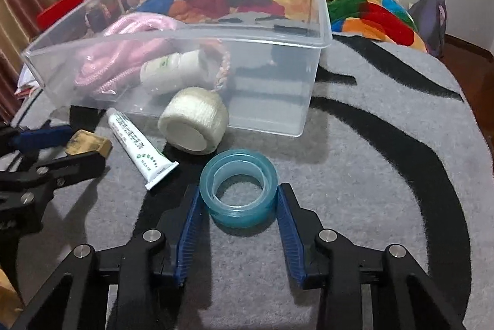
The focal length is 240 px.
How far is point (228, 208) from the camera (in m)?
0.11
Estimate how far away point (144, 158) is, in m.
0.14
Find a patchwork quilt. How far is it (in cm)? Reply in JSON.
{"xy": [357, 4], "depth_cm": 52.5}
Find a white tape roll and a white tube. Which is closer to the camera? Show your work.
White tape roll: at (193, 121), depth ~ 12.4 cm
White tube: at (138, 146), depth ~ 14.5 cm
Comparison: 12.4 < 14.5
Closer to the camera: white tape roll
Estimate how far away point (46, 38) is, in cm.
16.9
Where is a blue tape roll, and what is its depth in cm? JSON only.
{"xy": [238, 188], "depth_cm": 13.2}
